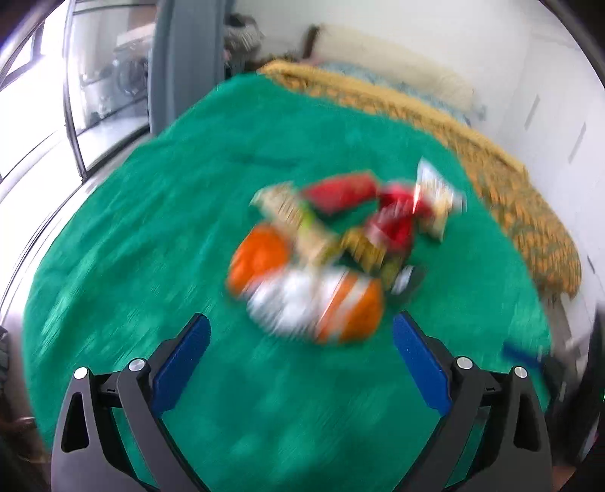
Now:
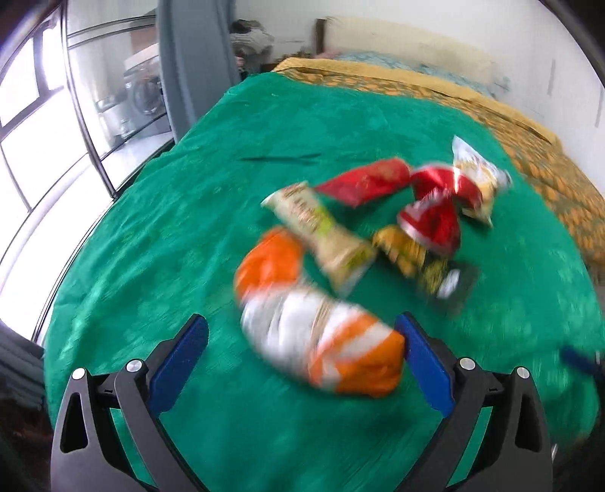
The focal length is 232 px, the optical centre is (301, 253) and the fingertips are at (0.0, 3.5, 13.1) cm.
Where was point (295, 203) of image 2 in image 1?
[285, 201]
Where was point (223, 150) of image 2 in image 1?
[212, 143]
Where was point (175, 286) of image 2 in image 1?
[169, 265]
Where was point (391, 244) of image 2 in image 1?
[355, 247]
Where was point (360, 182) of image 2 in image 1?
[335, 191]
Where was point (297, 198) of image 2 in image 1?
[286, 196]
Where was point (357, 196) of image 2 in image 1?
[331, 203]
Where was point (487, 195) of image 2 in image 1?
[442, 213]
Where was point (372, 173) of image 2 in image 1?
[345, 183]
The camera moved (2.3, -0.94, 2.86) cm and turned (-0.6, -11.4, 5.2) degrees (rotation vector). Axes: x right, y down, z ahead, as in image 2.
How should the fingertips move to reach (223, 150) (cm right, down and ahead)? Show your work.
Match in image 1: (212, 143)
Lens distortion: too large to triangulate
Depth by eye: about 27.9 cm
Right of the camera: about -10.5 cm
Down from the camera: about -14.0 cm
Offset = (right, down, depth) - fingertips = (-10.5, -14.0, 27.9) - (0.0, 3.5, 13.1) = (-10.5, -17.5, 14.8) cm
Is that point where the fingertips would close? no
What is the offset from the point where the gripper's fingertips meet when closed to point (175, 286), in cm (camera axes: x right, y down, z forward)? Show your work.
Match in image 1: (169, 265)
Lens distortion: significant, but it mostly cancels in the depth
Without the rotation = (169, 265) rotated by (0.6, 11.4, -5.2) degrees = (226, 271)
Shift in x = 226 - 175 = 51 px
Pixels from centre = 226 - 301 = -75 px
Depth = (focal length * move right - pixels from centre * move ahead) / shift = (232 * 2.3 - (-75) * 2.86) / 51 = (533.6 - (-214.5)) / 51 = 748.1 / 51 = 14.7 cm
Right of the camera: about -9.0 cm
Down from the camera: about 2.4 cm
Offset = (right, down, depth) - fingertips = (-9.0, 2.4, 14.7) - (0.0, 3.5, 13.1) = (-9.0, -1.1, 1.6) cm
Is that point where the fingertips would close? no
